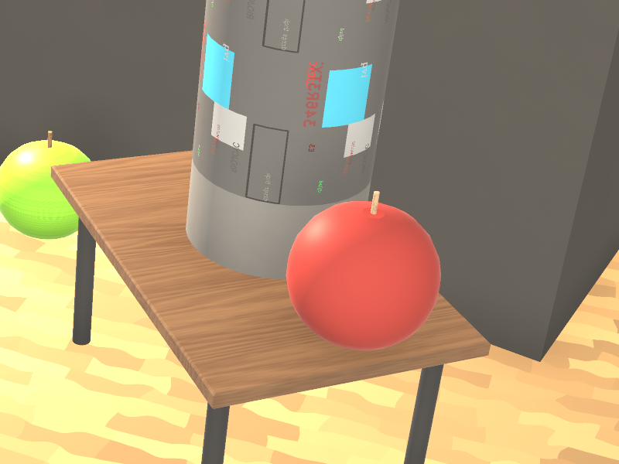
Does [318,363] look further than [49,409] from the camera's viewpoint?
No

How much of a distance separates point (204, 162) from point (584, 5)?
8.50 inches

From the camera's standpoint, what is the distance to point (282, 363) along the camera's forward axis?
633 millimetres

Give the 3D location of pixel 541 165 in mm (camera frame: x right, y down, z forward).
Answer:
(126, -36, 794)

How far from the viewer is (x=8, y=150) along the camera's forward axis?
0.964 meters

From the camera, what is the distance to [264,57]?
2.106 ft

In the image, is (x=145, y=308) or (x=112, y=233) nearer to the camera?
(x=145, y=308)

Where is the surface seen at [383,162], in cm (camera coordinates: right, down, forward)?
(4.2, -4.0, 83.8)

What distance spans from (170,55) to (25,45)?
0.353 feet

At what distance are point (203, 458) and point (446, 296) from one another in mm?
249

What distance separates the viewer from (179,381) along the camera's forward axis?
783 millimetres

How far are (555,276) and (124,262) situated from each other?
25.8cm

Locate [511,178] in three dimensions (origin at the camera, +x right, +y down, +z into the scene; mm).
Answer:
(111, -30, 805)

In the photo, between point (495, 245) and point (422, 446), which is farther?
point (495, 245)

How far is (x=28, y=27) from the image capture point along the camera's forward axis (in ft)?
3.008

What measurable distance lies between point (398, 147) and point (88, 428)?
0.779ft

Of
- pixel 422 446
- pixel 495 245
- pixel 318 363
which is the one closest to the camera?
pixel 318 363

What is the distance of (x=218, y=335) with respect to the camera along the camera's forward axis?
2.118 ft

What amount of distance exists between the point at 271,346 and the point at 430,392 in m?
0.092

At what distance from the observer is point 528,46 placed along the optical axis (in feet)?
2.526

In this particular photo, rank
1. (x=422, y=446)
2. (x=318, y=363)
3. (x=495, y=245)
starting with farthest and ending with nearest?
(x=495, y=245), (x=422, y=446), (x=318, y=363)

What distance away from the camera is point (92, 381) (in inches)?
30.45

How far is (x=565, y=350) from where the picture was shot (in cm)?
85.7
